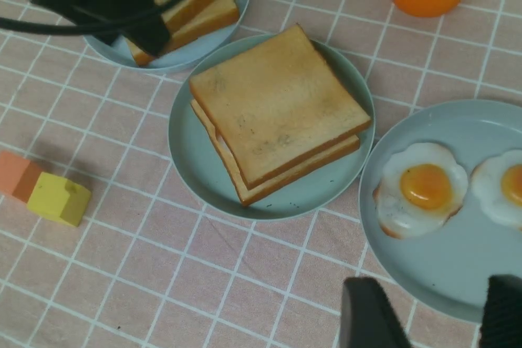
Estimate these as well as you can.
Q1. I'm curious how wide the fried egg seen at (x=420, y=191) is.
A1. 7.9cm wide.

Q2. distance the grey-blue plate seen at (x=441, y=263) and the fried egg seen at (x=420, y=191)
A2. Estimated: 6.0cm.

